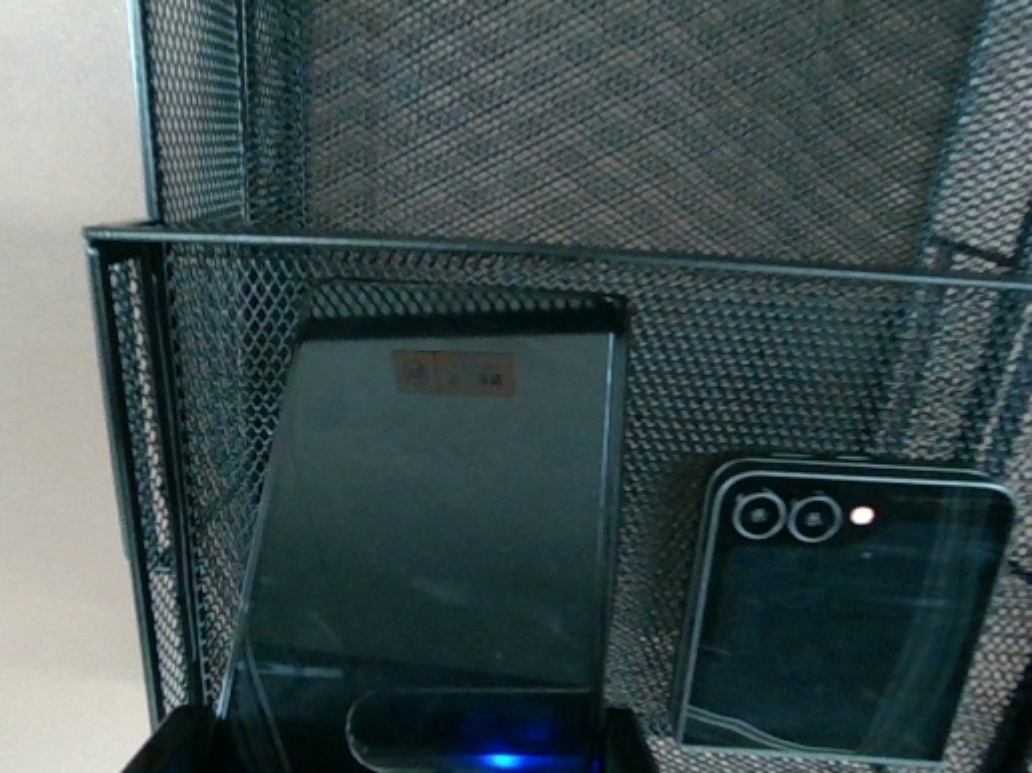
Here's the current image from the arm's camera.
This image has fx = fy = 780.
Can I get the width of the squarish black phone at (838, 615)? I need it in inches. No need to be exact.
The true width of the squarish black phone at (838, 615) is 3 inches.
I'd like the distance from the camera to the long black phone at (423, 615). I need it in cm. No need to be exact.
Measured from the camera, the long black phone at (423, 615) is 14 centimetres away.
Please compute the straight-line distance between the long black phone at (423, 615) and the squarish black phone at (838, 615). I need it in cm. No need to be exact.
Going straight from the long black phone at (423, 615) to the squarish black phone at (838, 615) covers 11 centimetres.
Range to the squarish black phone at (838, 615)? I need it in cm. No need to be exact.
The squarish black phone at (838, 615) sits 19 centimetres from the camera.
